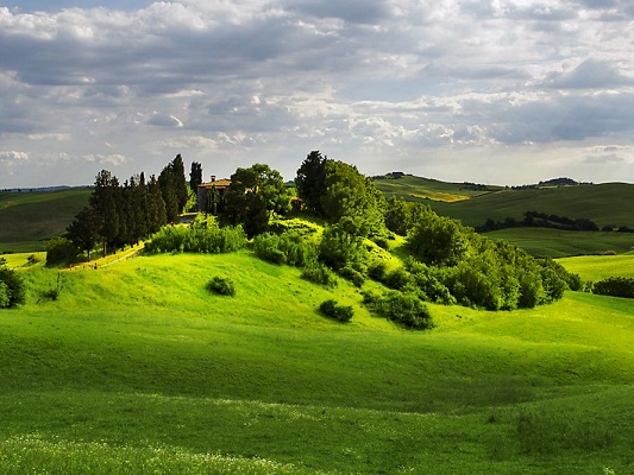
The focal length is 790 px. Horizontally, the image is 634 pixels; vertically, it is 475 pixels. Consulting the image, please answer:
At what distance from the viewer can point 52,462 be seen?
637 inches

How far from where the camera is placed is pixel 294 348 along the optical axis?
48166 millimetres

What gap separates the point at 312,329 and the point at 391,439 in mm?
35646

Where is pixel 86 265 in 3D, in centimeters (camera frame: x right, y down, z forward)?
(-2097, 256, 7131)

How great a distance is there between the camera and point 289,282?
73.2 metres

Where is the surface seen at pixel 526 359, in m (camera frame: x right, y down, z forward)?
(13.95, 8.16, 53.29)

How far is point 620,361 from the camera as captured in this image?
54855 mm

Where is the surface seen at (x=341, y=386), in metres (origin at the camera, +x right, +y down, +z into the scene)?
(1.24, 7.54, 39.99)

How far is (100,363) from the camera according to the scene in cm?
3716

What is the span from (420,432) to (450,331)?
143 feet

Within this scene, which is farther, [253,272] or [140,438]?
[253,272]

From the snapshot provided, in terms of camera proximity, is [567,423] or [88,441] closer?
[88,441]

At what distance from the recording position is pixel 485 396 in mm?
40443

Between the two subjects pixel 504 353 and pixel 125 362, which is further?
pixel 504 353

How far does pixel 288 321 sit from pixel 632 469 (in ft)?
138

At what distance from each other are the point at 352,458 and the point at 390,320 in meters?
48.6

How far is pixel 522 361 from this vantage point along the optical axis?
52462 millimetres

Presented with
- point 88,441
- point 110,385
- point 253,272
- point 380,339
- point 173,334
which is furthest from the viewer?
point 253,272

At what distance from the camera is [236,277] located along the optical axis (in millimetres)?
68827

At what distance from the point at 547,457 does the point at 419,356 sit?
2634 cm

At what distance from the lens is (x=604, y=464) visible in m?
23.0

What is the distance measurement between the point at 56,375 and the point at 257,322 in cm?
2706

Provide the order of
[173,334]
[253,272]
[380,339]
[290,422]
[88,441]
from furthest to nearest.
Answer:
[253,272]
[380,339]
[173,334]
[290,422]
[88,441]
